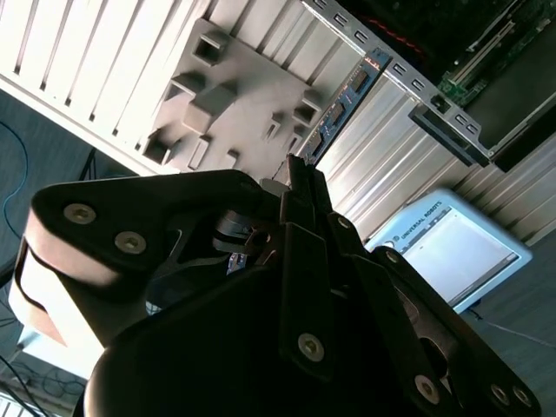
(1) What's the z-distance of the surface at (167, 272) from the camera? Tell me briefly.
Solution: About 9.5 centimeters.
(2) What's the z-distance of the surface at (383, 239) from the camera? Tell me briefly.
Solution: About 53.9 centimeters.
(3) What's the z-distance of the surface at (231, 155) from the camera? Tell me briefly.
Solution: About 52.0 centimeters.
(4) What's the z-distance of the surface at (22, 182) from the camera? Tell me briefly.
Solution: About 160.0 centimeters.
